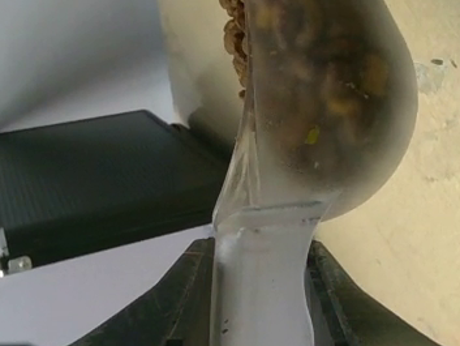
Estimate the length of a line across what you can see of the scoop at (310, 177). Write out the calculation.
Real size ≈ 3.2 cm
Edge pixels: (228, 173), (384, 182)
Size in the image = √((384 - 228)² + (182 - 173)²) = 156 px
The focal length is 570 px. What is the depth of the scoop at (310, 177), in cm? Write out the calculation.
Depth = focal length × real size / size in the image = 570 × 3.2 / 156 = 11.7 cm
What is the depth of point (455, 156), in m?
0.254
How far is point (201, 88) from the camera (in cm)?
56.4
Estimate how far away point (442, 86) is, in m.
0.235
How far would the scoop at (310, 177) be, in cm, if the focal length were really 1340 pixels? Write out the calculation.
Depth = focal length × real size / size in the image = 1340 × 3.2 / 156 = 27.5 cm
